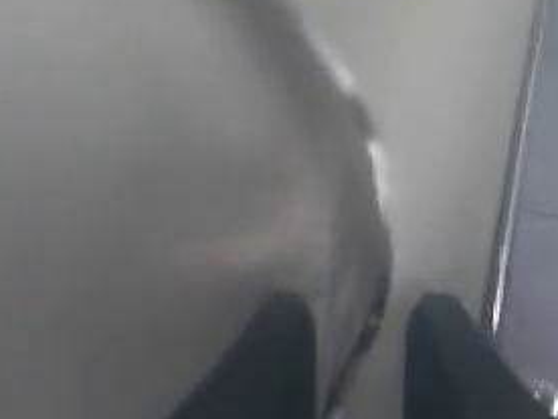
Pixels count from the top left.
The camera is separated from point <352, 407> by 5.5in.
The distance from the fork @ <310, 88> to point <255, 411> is 2.3in.
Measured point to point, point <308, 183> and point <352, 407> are 1.2in apart.
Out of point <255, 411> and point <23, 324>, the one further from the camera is point <23, 324>.
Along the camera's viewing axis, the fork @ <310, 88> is 5.3in out.
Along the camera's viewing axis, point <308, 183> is 5.4in out.
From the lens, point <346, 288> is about 5.5in away.
